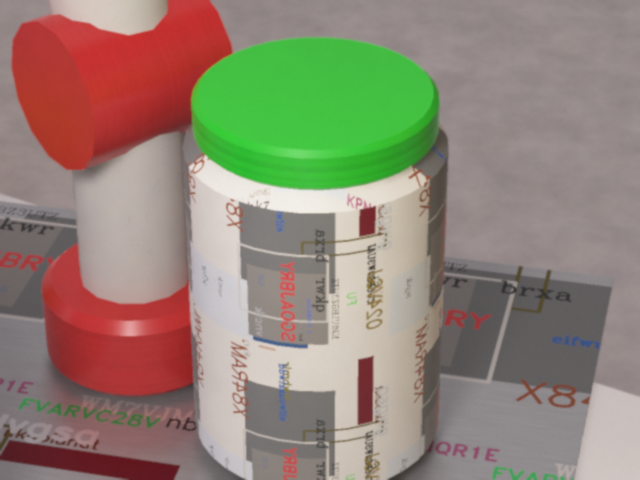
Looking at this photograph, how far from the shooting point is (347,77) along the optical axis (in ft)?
2.185

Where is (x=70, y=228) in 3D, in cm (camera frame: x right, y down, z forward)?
(-10.7, -0.5, 85.1)

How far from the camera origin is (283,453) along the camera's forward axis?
0.686m

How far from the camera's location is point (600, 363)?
206.9 cm

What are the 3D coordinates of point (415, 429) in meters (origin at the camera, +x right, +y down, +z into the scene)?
(0.034, 0.067, 0.699)

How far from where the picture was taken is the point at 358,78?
2.183 feet

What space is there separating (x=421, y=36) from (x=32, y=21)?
203.8cm

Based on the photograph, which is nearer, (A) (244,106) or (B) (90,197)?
(A) (244,106)

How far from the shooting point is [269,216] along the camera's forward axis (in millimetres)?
635

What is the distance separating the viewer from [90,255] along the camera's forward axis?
737mm

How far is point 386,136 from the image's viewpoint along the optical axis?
632mm

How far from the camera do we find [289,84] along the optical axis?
2.172ft

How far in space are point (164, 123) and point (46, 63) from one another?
1.82 inches

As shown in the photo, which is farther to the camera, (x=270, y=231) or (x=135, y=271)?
(x=135, y=271)

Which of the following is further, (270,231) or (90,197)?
(90,197)

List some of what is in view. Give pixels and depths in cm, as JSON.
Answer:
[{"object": "jar", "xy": [316, 259], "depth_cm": 64.1}]

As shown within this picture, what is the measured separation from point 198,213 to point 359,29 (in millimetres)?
2086

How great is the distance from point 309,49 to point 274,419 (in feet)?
0.419
